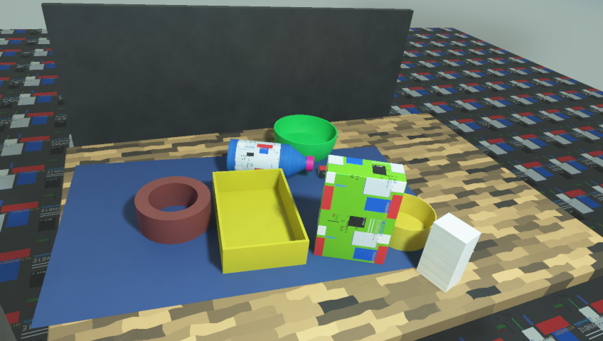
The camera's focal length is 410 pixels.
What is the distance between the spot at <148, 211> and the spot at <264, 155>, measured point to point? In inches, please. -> about 9.4 inches
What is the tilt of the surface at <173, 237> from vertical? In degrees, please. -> about 0 degrees
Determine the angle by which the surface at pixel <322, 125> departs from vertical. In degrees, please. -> about 5 degrees
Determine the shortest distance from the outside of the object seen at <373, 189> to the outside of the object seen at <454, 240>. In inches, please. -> about 2.0 inches
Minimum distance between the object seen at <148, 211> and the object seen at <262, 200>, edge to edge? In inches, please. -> about 0.3 inches
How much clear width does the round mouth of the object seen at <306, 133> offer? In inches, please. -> about 5.2 inches
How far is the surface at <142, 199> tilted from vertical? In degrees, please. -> about 90 degrees
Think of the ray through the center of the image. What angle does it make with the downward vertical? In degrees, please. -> about 57 degrees
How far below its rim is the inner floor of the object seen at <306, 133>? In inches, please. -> about 1.6 inches
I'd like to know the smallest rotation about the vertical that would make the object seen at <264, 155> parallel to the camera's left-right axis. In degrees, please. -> about 1 degree
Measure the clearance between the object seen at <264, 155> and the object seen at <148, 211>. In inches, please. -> about 3.3 inches
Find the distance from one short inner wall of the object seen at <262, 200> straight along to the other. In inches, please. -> about 7.4 inches
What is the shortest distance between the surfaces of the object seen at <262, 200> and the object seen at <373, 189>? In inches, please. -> about 0.7 inches
